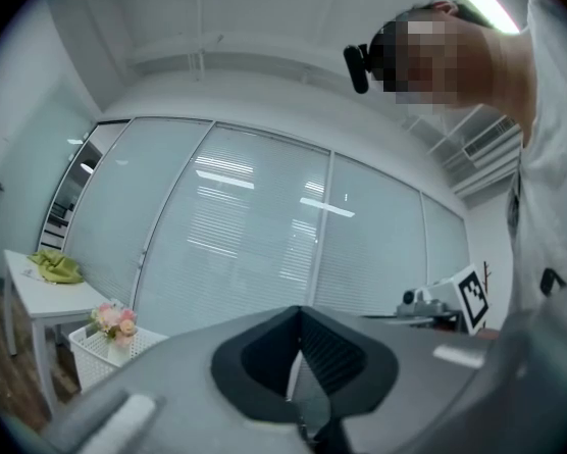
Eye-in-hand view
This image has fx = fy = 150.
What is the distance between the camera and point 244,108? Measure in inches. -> 51.1
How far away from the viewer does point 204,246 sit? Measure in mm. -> 912
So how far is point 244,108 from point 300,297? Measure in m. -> 1.734
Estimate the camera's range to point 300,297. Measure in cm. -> 90.3
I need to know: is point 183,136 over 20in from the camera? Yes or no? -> Yes
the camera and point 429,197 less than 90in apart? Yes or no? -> Yes
